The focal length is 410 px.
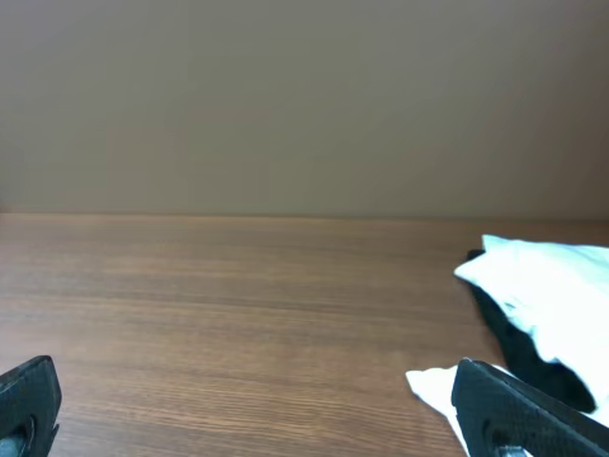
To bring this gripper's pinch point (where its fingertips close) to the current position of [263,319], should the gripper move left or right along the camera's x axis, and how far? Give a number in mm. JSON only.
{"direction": "left", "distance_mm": 32}

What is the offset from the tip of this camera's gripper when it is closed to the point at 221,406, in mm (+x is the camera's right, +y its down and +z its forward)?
(-55, 103, 217)

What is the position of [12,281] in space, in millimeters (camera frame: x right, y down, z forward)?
(-358, 65, 469)

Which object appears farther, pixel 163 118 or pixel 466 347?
pixel 163 118

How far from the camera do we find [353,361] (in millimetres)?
359

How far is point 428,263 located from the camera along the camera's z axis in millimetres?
510

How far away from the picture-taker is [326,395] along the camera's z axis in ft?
1.066

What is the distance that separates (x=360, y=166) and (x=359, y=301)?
23.1cm

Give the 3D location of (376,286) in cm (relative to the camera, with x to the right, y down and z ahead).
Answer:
(7.8, 6.4, 46.4)

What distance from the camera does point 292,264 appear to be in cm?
50.6

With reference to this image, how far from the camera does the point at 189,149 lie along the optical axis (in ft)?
1.963

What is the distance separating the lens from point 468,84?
54.1cm

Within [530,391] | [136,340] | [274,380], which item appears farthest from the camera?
[136,340]

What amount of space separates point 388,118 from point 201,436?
0.447m

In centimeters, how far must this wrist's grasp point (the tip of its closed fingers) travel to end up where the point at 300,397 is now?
24.7

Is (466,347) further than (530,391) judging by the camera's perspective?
Yes

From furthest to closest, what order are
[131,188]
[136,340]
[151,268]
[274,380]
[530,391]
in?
[131,188], [151,268], [136,340], [274,380], [530,391]

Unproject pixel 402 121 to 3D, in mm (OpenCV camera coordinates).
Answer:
(131, -144, 566)

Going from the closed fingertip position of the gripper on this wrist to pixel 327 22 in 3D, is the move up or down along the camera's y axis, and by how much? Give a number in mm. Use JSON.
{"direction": "up", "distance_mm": 291}

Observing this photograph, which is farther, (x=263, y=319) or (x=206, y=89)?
(x=206, y=89)

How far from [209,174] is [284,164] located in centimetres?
11.6

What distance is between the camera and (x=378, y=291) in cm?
45.6

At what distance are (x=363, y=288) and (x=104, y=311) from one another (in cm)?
27.9

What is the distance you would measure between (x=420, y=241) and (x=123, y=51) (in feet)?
1.562

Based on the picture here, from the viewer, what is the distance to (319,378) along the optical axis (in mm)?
340

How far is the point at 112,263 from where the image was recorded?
507 millimetres

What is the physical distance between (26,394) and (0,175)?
0.724 metres
